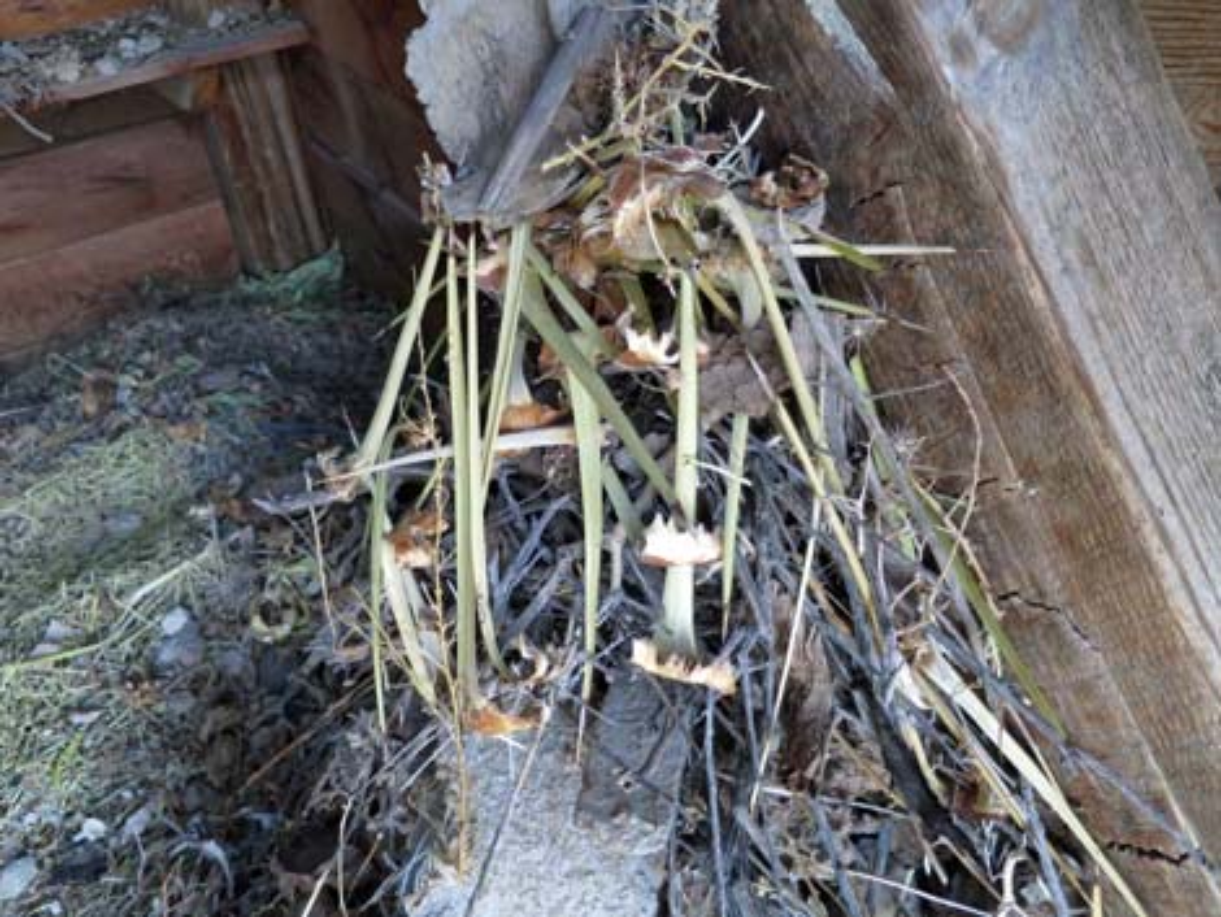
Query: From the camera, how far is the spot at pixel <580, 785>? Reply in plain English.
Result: Depth: 5.1 feet.
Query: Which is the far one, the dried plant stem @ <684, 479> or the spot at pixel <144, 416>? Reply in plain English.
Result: It's the spot at pixel <144, 416>.
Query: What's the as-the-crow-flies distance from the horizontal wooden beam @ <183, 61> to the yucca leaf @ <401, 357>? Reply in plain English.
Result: Roughly 3.3 feet in a straight line.
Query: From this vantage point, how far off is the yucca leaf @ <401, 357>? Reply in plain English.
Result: Close to 4.8 feet.
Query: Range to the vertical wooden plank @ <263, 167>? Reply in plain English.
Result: Approximately 8.5 feet.
